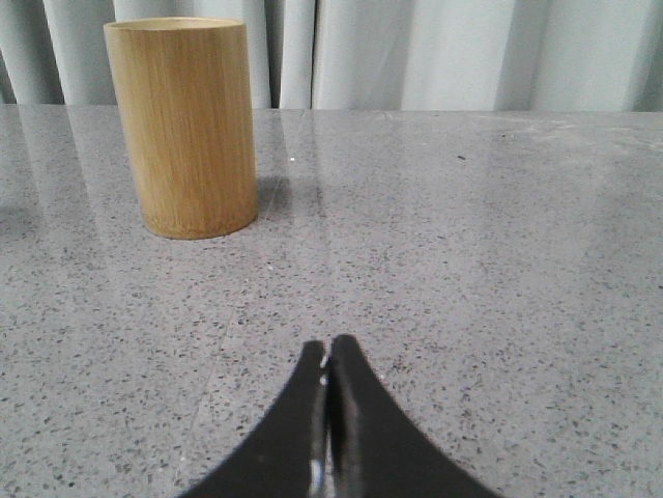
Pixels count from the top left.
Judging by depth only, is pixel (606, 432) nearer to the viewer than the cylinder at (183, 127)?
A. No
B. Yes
B. Yes
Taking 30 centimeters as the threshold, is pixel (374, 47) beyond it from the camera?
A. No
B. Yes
B. Yes
